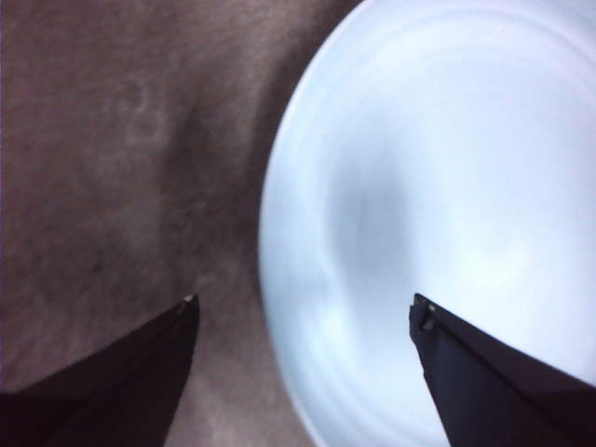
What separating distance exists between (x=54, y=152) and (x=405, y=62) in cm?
12.5

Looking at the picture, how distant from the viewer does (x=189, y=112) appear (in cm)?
14.5

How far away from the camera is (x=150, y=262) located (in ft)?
0.46

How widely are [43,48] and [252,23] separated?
0.07 metres

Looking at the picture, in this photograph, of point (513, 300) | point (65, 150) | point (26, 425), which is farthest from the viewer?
point (513, 300)

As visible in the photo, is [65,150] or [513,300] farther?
[513,300]

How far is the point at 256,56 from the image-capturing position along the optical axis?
0.15m

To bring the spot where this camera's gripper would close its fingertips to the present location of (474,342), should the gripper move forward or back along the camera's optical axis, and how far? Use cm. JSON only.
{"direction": "back", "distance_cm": 3.4}

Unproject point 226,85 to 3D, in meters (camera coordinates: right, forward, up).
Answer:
(-0.028, 0.150, 0.049)

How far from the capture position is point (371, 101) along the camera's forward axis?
0.518 ft

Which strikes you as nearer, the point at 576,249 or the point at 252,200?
the point at 252,200

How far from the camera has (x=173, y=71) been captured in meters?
0.14

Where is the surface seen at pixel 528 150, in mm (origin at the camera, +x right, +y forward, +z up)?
(95, 180, 31)

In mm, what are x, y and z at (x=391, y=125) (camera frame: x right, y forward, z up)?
(33, 162, 38)

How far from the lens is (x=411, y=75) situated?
0.535ft

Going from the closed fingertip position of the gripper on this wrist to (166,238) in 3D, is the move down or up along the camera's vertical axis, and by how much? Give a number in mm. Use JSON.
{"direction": "up", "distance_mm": 22}

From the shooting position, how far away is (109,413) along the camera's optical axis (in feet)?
0.27

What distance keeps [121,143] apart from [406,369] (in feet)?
0.42

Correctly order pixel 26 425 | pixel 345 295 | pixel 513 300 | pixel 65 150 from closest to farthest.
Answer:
1. pixel 26 425
2. pixel 65 150
3. pixel 345 295
4. pixel 513 300

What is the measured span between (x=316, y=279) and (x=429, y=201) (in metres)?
0.06

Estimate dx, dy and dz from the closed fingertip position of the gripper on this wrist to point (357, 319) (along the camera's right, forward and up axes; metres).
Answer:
(0.019, 0.023, -0.008)

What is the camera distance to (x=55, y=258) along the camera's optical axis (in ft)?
0.43

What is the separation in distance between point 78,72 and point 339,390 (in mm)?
139

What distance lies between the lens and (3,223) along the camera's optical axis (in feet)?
0.42

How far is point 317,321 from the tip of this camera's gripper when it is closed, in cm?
2.1

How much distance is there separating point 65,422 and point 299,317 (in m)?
0.09
